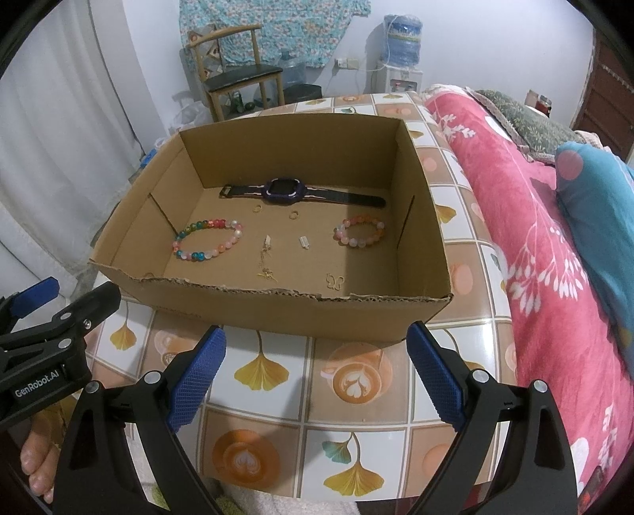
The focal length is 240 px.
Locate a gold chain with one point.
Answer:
(266, 274)

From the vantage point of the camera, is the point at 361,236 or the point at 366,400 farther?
the point at 361,236

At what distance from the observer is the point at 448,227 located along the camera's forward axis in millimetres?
270

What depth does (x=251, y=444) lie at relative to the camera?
0.568 ft

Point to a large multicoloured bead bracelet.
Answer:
(206, 240)

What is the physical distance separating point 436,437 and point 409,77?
1.801m

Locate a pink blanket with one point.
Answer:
(535, 238)

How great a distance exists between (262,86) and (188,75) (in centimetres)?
67.2

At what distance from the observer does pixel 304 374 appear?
0.689 feet

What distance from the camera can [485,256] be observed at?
24.1 cm

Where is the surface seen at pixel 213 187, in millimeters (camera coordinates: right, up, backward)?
(-162, 120, -356)

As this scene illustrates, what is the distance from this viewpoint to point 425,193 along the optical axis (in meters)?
0.173

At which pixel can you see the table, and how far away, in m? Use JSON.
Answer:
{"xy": [357, 380], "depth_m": 0.204}

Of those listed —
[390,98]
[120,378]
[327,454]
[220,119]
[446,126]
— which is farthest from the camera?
[220,119]

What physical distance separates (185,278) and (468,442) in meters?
0.305

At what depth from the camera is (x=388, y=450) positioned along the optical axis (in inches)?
6.41

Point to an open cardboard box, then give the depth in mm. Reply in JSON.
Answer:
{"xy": [277, 313], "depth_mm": 167}

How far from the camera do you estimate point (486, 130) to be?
35.6 centimetres

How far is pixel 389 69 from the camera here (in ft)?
3.804

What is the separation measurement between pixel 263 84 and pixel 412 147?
1542 millimetres

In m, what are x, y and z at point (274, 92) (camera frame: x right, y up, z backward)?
(-0.281, 1.174, -1.371)

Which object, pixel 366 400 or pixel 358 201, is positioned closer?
pixel 366 400

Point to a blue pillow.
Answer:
[594,189]
